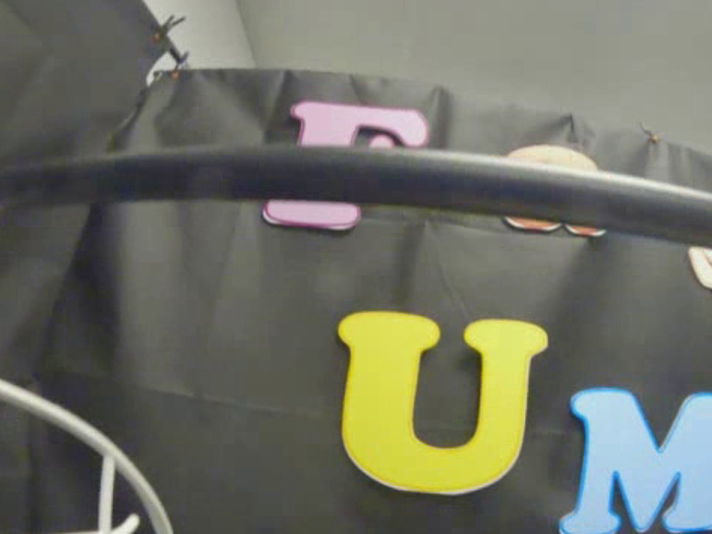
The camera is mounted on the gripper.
The spot at (657,424) vs the spot at (137,100): is the first one nearer the camera?
A: No
B: Yes
B: Yes
The spot at (635,339) vs the spot at (32,339): is the first one nearer the camera?
A: No
B: Yes
A: No
Find the depth of the spot at (199,379).
A: 100.0 cm
B: 224.9 cm
C: 66.7 cm
D: 150.0 cm
C: 66.7 cm
Estimate how far from the lens the spot at (178,288) is.
A: 154.9 cm
B: 72.7 cm
B: 72.7 cm
Kindly provide the distance between the spot at (657,424) and the spot at (178,288).
A: 86.9 cm
B: 23.7 cm
C: 45.4 cm
A: 86.9 cm
